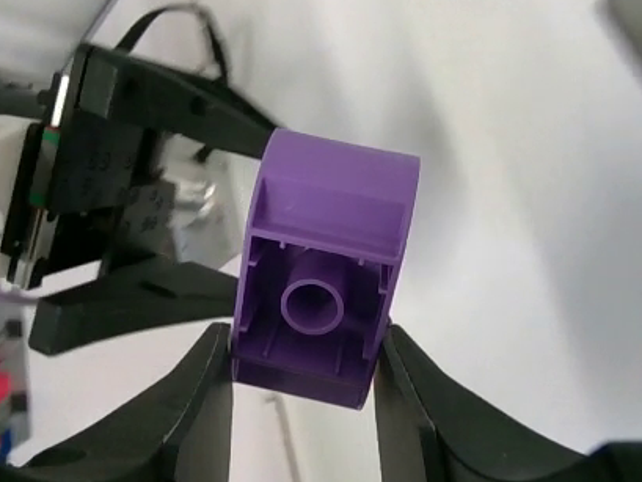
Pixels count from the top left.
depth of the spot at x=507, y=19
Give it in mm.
370 millimeters
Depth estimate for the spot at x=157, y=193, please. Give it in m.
0.288 meters
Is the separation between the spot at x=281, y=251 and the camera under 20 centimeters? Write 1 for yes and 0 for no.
1
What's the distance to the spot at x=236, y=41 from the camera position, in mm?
576 millimeters
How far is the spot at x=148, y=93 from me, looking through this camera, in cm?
21.9 centimeters
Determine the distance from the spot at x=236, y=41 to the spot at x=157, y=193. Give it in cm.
33.1 centimeters
